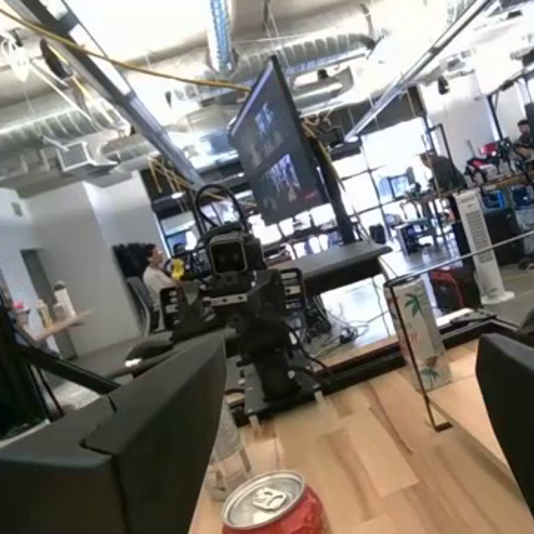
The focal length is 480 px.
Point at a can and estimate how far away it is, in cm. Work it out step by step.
Position in the image: (275, 505)
Edge pixels: (226, 502), (321, 502)
Apparent size = 321 - 226 = 95 px
True size ≈ 6.0 cm
Depth = focal length × true size / apparent size = 480 × 6.0 / 95 = 30.3 cm
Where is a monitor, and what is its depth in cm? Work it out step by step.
Position in the image: (267, 138)
Edge pixels: (251, 93), (296, 212)
Apparent size = √((296 - 251)² + (212 - 93)²) = 127 px
True size ≈ 34.5 cm
Depth = focal length × true size / apparent size = 480 × 34.5 / 127 = 130.4 cm
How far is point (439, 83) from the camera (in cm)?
520.5
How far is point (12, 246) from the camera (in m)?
4.777
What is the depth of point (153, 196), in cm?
514.8
